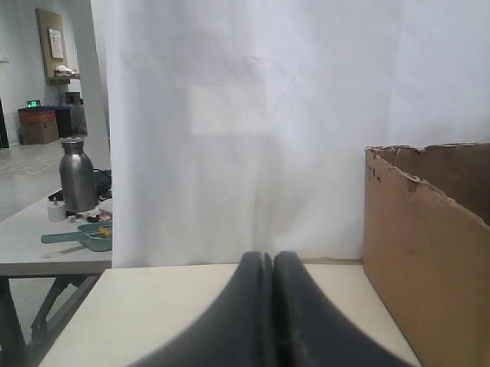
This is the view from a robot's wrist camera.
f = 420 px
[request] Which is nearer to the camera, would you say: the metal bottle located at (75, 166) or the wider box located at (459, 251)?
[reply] The wider box, I think.
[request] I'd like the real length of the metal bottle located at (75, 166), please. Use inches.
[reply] 6.6 inches, roughly.
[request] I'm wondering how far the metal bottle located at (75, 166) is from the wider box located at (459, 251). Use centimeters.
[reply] 86.6 centimeters
